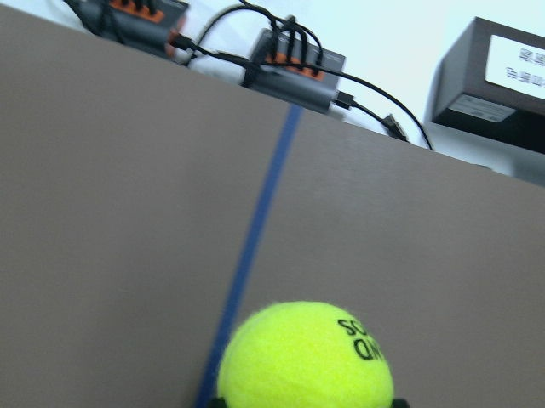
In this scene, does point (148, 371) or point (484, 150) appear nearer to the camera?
point (148, 371)

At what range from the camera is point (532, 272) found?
0.296m

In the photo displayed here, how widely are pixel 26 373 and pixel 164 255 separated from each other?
0.427 ft

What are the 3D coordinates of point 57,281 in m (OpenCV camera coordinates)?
(-0.164, 0.060, 0.299)

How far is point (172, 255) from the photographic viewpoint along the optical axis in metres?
0.301

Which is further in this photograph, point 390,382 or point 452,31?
point 452,31

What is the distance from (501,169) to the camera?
1.354 feet

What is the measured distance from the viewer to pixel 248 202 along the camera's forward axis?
1.013 ft

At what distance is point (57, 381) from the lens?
11.23 inches

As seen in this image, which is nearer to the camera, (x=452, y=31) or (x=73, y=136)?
(x=73, y=136)

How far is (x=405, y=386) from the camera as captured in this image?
11.08 inches

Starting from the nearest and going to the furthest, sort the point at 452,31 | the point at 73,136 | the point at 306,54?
the point at 73,136 → the point at 306,54 → the point at 452,31

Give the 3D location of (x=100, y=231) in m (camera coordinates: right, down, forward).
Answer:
(-0.134, 0.023, 0.306)

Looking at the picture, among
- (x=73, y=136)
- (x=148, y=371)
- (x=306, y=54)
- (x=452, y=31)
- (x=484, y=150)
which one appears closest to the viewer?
(x=148, y=371)

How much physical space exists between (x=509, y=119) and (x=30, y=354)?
464 millimetres

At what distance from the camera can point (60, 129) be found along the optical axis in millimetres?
322

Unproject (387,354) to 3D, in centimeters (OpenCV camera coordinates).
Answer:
(8.4, 11.1, 28.7)

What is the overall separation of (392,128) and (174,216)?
0.745ft

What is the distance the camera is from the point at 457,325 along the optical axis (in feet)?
0.949

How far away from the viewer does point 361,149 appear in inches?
12.46

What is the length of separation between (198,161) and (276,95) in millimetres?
109

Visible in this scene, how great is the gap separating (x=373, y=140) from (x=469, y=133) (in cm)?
16.6

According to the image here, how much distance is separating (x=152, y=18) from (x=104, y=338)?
11.37 inches
